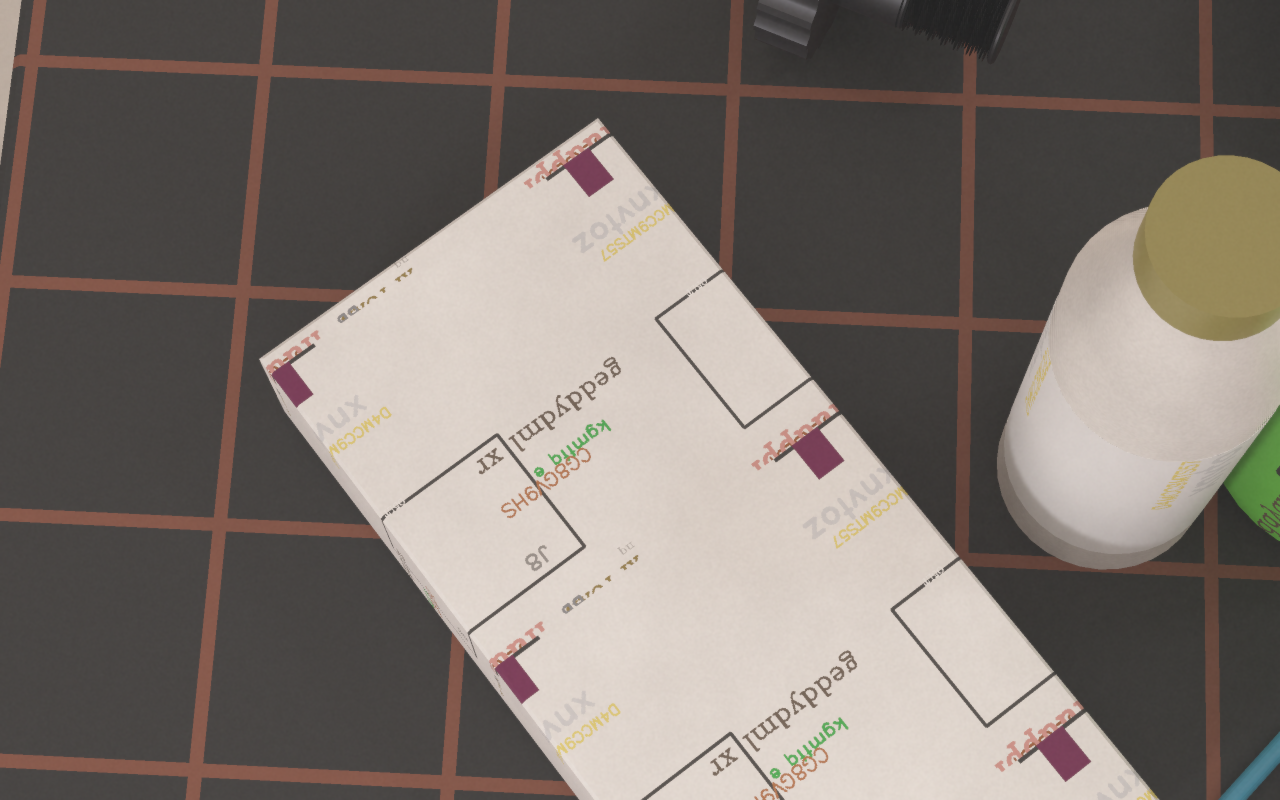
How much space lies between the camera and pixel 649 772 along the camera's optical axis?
0.553m

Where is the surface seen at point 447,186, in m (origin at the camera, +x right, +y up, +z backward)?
(-0.045, 0.050, -0.634)

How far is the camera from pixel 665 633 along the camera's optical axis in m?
0.561

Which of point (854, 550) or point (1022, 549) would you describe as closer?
point (854, 550)

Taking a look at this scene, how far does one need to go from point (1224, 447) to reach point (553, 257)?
15.3cm

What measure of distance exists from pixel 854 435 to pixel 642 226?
0.215 ft

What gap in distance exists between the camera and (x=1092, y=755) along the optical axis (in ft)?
1.812

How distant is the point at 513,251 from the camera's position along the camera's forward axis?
586 millimetres

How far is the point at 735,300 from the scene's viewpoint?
1.910 feet

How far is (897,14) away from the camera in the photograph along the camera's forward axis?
2.019 ft

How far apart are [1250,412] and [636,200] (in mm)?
151

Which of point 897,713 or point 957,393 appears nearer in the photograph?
point 897,713

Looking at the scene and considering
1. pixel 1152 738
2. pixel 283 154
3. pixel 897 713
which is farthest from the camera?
pixel 283 154

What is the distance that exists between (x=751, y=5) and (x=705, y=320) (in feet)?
0.336

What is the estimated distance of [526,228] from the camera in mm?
587

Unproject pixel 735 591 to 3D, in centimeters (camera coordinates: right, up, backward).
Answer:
(2.0, -4.0, -56.3)

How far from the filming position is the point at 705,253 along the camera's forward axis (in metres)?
0.585

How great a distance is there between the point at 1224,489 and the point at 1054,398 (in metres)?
0.097

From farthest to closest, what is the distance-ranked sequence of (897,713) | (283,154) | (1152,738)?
1. (283,154)
2. (1152,738)
3. (897,713)

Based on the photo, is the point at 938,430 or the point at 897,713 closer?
the point at 897,713

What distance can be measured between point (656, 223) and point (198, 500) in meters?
0.123

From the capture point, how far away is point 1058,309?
515 millimetres

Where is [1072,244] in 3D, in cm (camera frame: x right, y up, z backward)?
(10.1, 3.6, -62.8)
